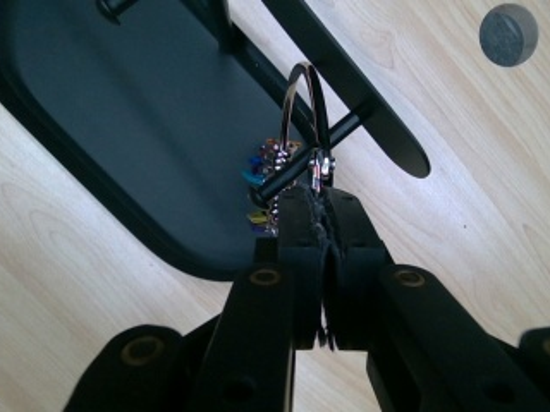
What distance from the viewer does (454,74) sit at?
294 mm

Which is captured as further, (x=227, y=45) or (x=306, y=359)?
(x=306, y=359)

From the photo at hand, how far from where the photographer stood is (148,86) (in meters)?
0.28

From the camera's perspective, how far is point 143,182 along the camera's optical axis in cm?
29.1

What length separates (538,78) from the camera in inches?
11.64

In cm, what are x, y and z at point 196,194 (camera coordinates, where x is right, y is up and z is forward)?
(-6.1, 0.9, 29.3)

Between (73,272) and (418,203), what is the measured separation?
0.28 metres

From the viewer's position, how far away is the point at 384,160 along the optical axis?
300 millimetres

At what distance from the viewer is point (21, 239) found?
0.29 meters

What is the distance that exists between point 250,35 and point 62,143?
0.543 ft

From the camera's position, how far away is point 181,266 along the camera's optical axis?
29.9 cm

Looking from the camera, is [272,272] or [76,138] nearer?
[272,272]

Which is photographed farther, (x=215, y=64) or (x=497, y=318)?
(x=497, y=318)

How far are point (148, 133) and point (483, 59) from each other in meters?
0.27

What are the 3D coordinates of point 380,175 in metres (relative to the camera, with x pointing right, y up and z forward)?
(0.086, 0.024, 0.301)

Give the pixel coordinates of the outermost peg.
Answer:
[293, 169]

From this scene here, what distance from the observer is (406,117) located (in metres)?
0.30

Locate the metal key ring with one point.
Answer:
(305, 117)

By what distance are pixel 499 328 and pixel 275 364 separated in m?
0.34
